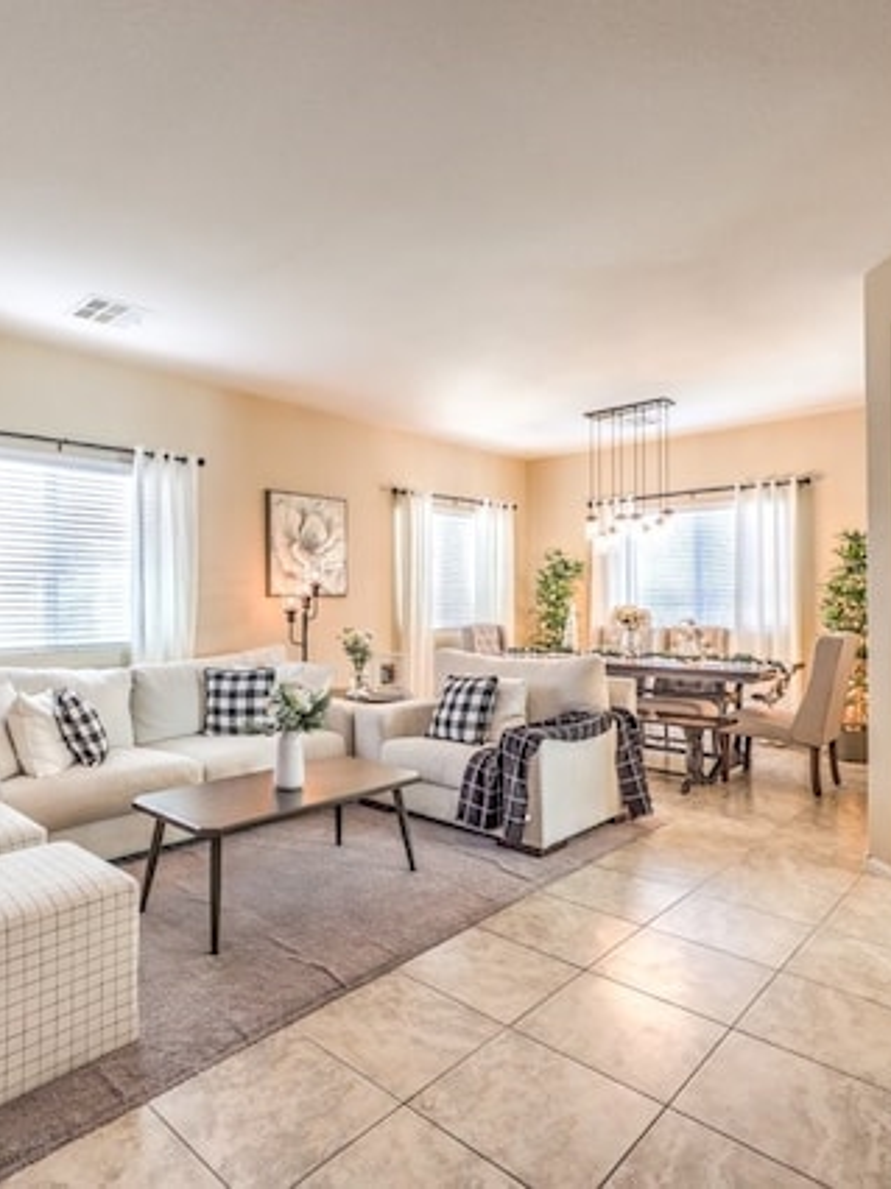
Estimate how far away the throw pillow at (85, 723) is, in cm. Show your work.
Edges: (65, 687), (96, 766)
Physical size ≈ 41.5 cm
Size in pixels = √((96 − 65)² + (766 − 687)²) = 85 px
Focal length ≈ 750 px
Depth = focal length × physical size ÷ size in pixels = 750 × 41.5 ÷ 85 = 366.2 cm
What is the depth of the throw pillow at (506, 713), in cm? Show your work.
Edges: (510, 677), (496, 742)
Physical size ≈ 36.7 cm
Size in pixels = √((510 − 496)² + (742 − 677)²) = 66 px
Depth = focal length × physical size ÷ size in pixels = 750 × 36.7 ÷ 66 = 417.0 cm
